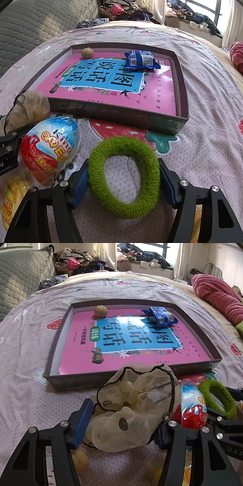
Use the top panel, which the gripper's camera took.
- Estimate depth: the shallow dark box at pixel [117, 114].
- 14 centimeters.
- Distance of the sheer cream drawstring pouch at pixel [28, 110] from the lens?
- 10 centimeters.
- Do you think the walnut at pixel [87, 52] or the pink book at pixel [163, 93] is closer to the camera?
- The pink book.
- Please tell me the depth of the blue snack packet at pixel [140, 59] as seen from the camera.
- 20 centimeters.
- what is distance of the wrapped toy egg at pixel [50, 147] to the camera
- 8 centimeters.
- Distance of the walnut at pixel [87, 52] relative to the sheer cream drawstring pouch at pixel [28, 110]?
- 22 centimeters.
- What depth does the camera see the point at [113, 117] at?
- 14 centimeters.
